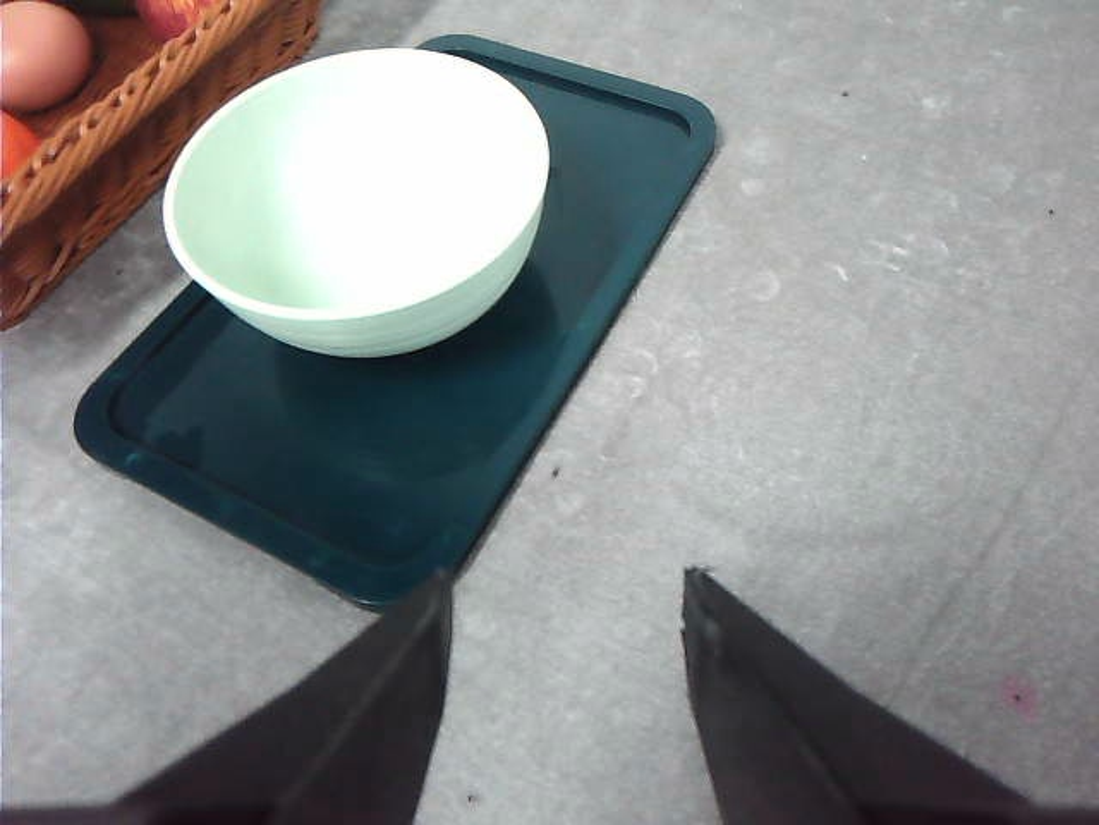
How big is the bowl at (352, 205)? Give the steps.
True span ≈ 12.8 cm
Edge pixels: (174, 167), (536, 230)
Span in pixels = √((536 - 174)² + (230 - 167)²) = 367 px
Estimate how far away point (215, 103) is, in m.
0.352
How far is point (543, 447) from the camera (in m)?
0.283
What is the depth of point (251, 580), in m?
0.263
